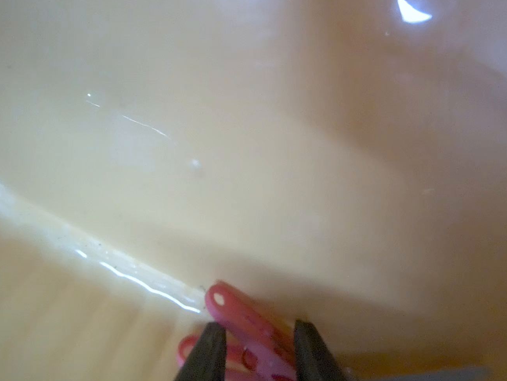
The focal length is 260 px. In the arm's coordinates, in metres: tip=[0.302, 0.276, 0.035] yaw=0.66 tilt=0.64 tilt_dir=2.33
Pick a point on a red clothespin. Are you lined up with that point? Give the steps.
Red clothespin: pixel (244, 318)
Spot straight below the gripper: (261, 332)
Offset right in the picture ≈ -0.007 m
Offset up in the picture ≈ 0.004 m
Picture right, in the arm's axes = (cos(yaw), sin(yaw)) = (cos(0.66), sin(0.66)) = (0.790, 0.613)
Picture up, in the arm's axes = (-sin(yaw), cos(yaw)) = (-0.613, 0.790)
Move = offset right * picture right + offset up * picture up = -0.007 * (0.790, 0.613) + 0.004 * (-0.613, 0.790) = (-0.008, -0.001) m
Target = tip + move = (0.302, 0.276) + (-0.008, -0.001) = (0.294, 0.275) m
Distance to move = sqrt((-0.008)^2 + (-0.001)^2) = 0.008 m
Lined up (within 0.02 m)? 0.008 < 0.02, so yes
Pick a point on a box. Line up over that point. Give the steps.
Box: pixel (130, 121)
Spot straight below the gripper: (261, 332)
Offset right in the picture ≈ -0.037 m
Offset up in the picture ≈ 0.064 m
Picture right, in the arm's axes = (cos(yaw), sin(yaw)) = (cos(0.66), sin(0.66)) = (0.790, 0.613)
Picture up, in the arm's axes = (-sin(yaw), cos(yaw)) = (-0.613, 0.790)
Move = offset right * picture right + offset up * picture up = -0.037 * (0.790, 0.613) + 0.064 * (-0.613, 0.790) = (-0.068, 0.028) m
Target = tip + move = (0.302, 0.276) + (-0.068, 0.028) = (0.234, 0.304) m
Distance to move = sqrt((-0.068)^2 + 0.028^2) = 0.074 m
Lined up to begin with (within 0.02 m)? 0.074 >= 0.02, so no
